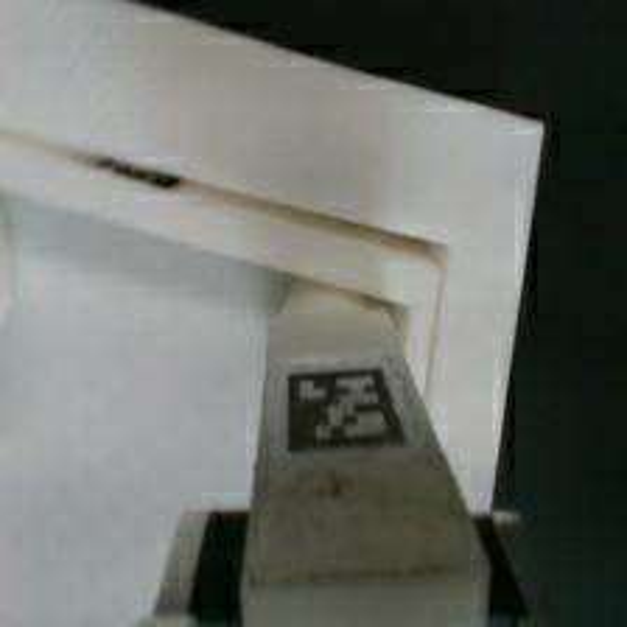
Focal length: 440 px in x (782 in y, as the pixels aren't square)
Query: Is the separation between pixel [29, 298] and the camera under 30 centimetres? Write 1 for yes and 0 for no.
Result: 1
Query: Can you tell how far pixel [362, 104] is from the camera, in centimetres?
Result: That's 10.7 centimetres.
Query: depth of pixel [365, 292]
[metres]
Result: Maybe 0.114 metres.
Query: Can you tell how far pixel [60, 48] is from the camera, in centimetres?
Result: Close to 10.9 centimetres.
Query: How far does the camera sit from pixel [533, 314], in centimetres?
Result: Somewhere near 14.2 centimetres.
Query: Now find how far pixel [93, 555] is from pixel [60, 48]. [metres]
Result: About 0.094 metres apart.
